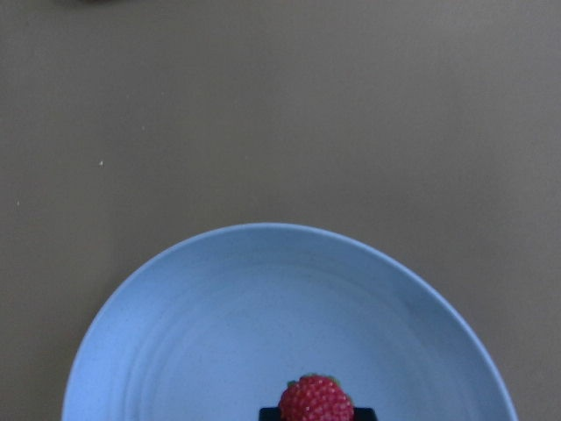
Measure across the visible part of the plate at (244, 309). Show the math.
Actual size ≈ 18.4 cm
Edge pixels: (93, 322), (465, 322)
Size in the image = 465 - 93 = 372 px
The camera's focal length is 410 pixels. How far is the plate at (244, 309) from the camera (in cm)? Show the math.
Distance from the camera = focal length * actual size / size in the image = 410 * 18.4 / 372 = 20.3 cm
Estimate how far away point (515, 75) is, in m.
0.208
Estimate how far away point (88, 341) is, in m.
0.215
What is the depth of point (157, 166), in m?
0.247
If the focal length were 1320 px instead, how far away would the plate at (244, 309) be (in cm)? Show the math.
Distance from the camera = focal length * actual size / size in the image = 1320 * 18.4 / 372 = 65.3 cm
